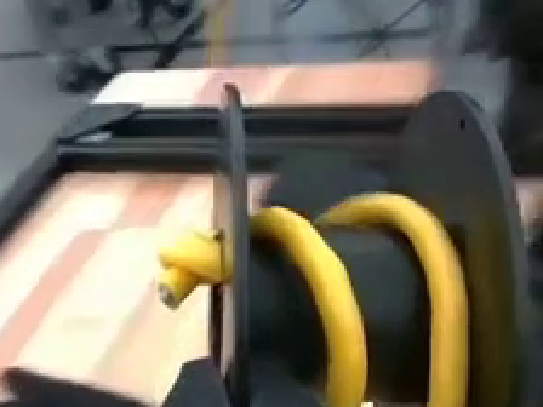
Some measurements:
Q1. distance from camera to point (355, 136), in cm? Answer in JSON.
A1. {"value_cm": 59.3}

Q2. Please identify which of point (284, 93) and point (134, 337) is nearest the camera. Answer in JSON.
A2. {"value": "point (134, 337)"}

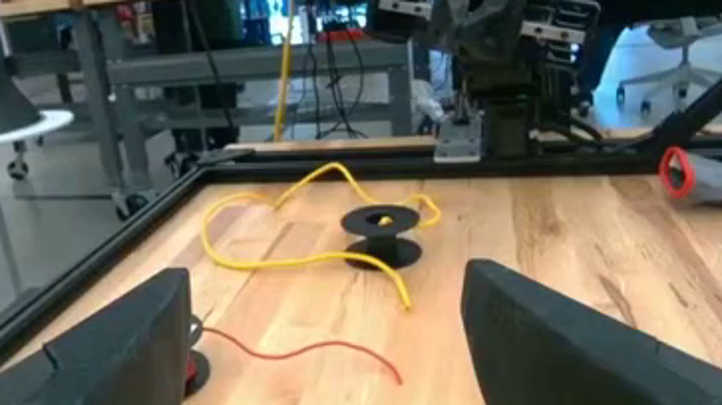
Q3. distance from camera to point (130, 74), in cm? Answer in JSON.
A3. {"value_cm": 254.5}

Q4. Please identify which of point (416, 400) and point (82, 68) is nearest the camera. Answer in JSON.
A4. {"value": "point (416, 400)"}

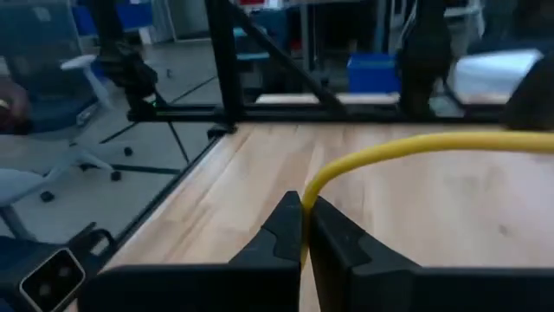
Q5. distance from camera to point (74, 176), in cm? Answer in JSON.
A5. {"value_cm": 211.1}

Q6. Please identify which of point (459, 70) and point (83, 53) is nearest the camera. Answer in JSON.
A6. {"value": "point (459, 70)"}

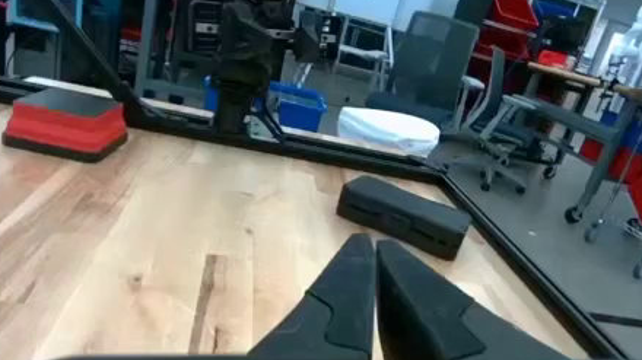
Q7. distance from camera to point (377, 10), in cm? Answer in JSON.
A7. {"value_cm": 449.7}

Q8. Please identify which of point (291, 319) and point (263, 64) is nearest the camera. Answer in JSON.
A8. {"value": "point (291, 319)"}

